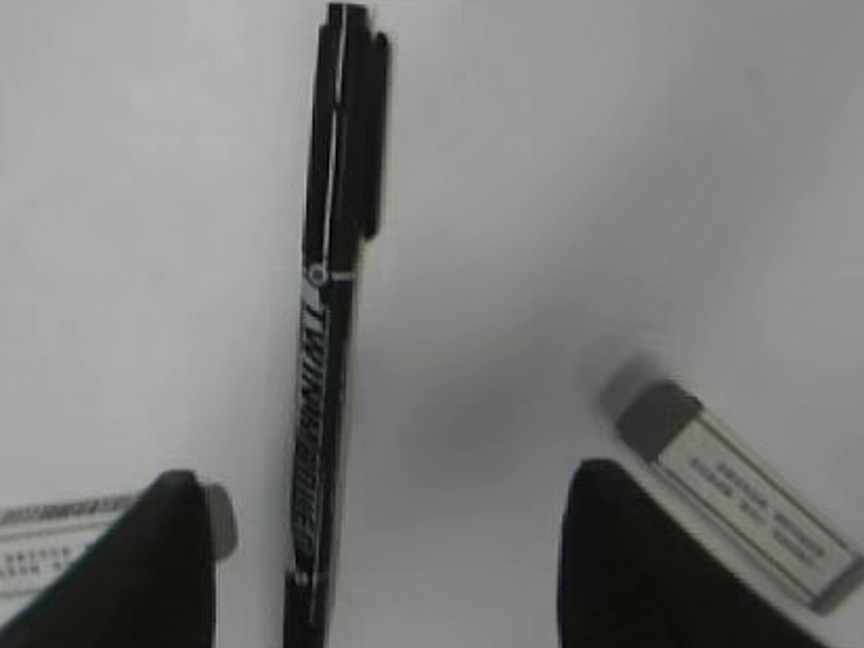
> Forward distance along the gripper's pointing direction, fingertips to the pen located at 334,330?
About 8.5 cm.
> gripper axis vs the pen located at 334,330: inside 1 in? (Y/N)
Y.
